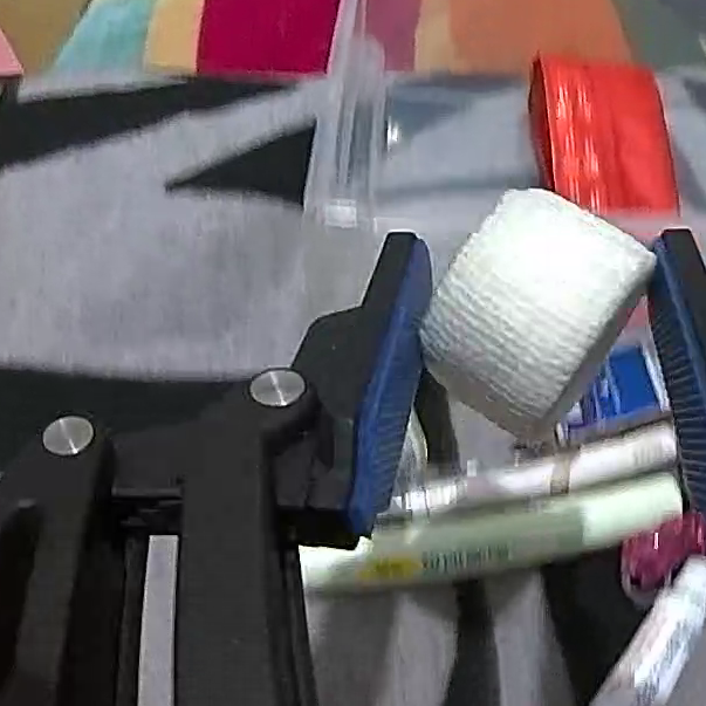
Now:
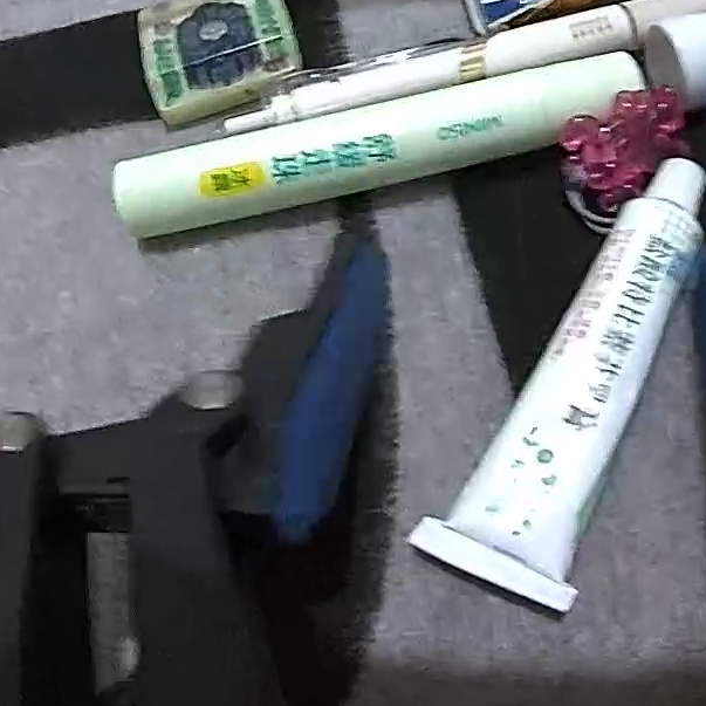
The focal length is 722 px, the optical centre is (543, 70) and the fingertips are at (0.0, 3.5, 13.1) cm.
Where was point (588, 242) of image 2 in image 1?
[633, 616]
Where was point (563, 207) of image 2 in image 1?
[617, 590]
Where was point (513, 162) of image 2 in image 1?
[585, 557]
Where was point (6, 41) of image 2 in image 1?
[151, 380]
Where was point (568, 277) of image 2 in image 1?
[618, 642]
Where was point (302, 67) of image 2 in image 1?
[428, 460]
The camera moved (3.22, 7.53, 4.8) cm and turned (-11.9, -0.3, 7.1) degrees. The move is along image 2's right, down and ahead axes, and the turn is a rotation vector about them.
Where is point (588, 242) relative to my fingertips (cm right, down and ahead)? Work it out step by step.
Match in image 1: (633, 616)
Lens distortion: too large to triangulate
Depth by eye ≈ 13.5 cm
Right of the camera = (x - centre x) * depth / focal length = (588 - 543) * 13.5 / 722 = 0.8 cm
Down from the camera = (y - centre y) * depth / focal length = (242 - 70) * 13.5 / 722 = 3.2 cm
From the fingertips = (right, down, depth) - fingertips = (0.8, 3.2, 13.5) - (0.0, 3.5, 13.1) = (0.8, -0.3, 0.4) cm
Between the fingers? yes
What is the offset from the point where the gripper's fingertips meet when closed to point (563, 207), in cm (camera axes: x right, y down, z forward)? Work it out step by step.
Match in image 1: (617, 590)
Lens distortion: too large to triangulate
Depth by eye ≈ 14.0 cm
Right of the camera = (x - centre x) * depth / focal length = (563 - 543) * 14.0 / 722 = 0.4 cm
Down from the camera = (y - centre y) * depth / focal length = (207 - 70) * 14.0 / 722 = 2.7 cm
From the fingertips = (right, down, depth) - fingertips = (0.4, 2.7, 14.0) - (0.0, 3.5, 13.1) = (0.4, -0.8, 0.9) cm
Between the fingers? maybe
